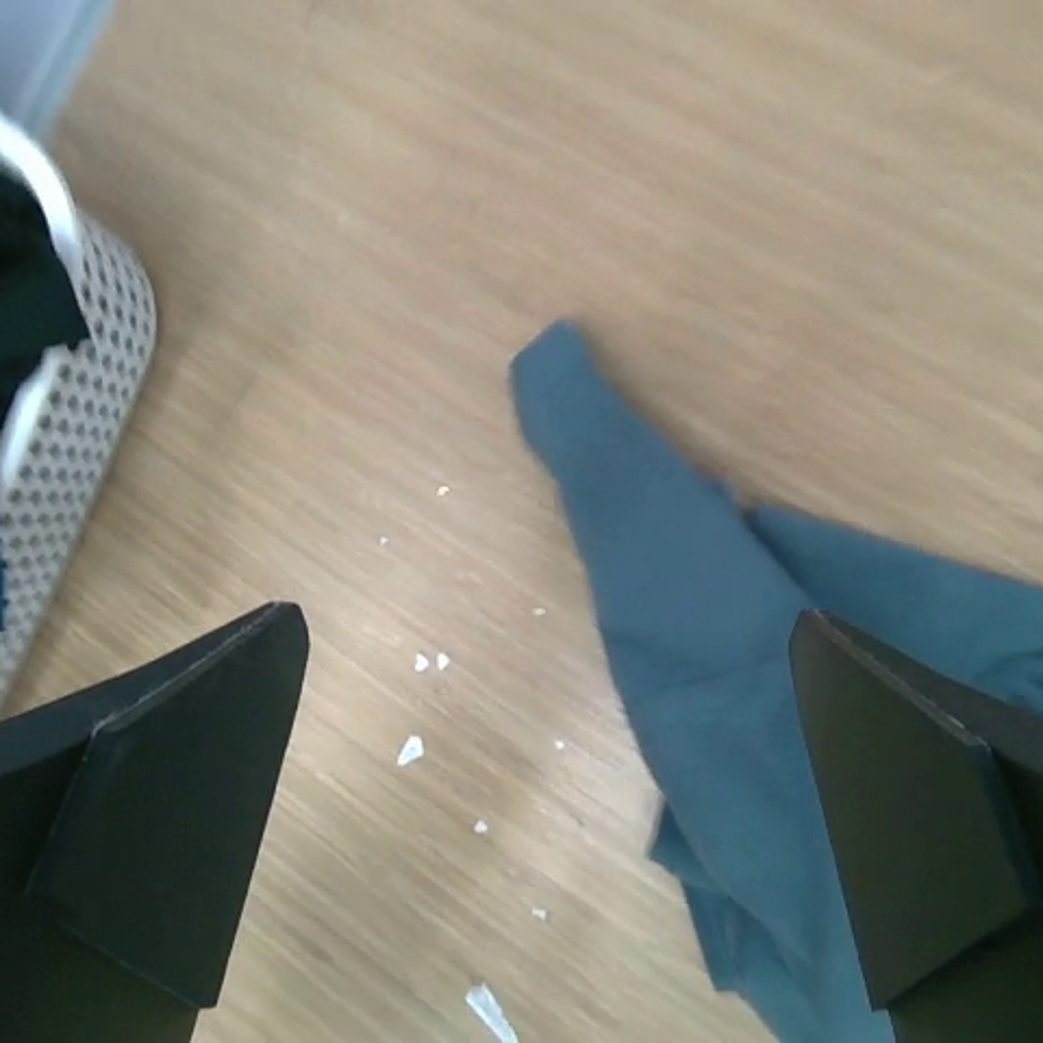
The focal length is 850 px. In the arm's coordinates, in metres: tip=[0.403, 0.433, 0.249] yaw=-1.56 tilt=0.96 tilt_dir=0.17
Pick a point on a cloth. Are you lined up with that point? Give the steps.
Cloth: at (700, 585)
Where the gripper would land, going straight down: (667, 599)
Error right in the image ≈ 0.014 m
Error up in the image ≈ 0.006 m
Image right, in the arm's axes = (cos(yaw), sin(yaw)) = (cos(-1.56), sin(-1.56)) = (0.011, -1.000)
Image up, in the arm's axes = (-sin(yaw), cos(yaw)) = (1.000, 0.011)
Move = error right * image right + error up * image up = 0.014 * (0.011, -1.000) + 0.006 * (1.000, 0.011) = (0.006, -0.014) m
Goal = tip + move = (0.403, 0.433) + (0.006, -0.014) = (0.409, 0.419) m
Length of the move = sqrt(0.006^2 + (-0.014)^2) = 0.015 m
Lined up (within 0.02 m)? 0.015 < 0.02, so yes
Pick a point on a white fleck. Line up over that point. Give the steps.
White fleck: at (483, 1004)
Where the gripper would land, going straight down: (667, 599)
Error right in the image ≈ -0.086 m
Error up in the image ≈ -0.186 m
Image right, in the arm's axes = (cos(yaw), sin(yaw)) = (cos(-1.56), sin(-1.56)) = (0.011, -1.000)
Image up, in the arm's axes = (-sin(yaw), cos(yaw)) = (1.000, 0.011)
Move = error right * image right + error up * image up = -0.086 * (0.011, -1.000) + (-0.186) * (1.000, 0.011) = (-0.187, 0.084) m
Goal = tip + move = (0.403, 0.433) + (-0.187, 0.084) = (0.216, 0.517) m
Length of the move = sqrt((-0.187)^2 + 0.084^2) = 0.205 m
Lined up already (within 0.02 m)? 0.205 >= 0.02, so no
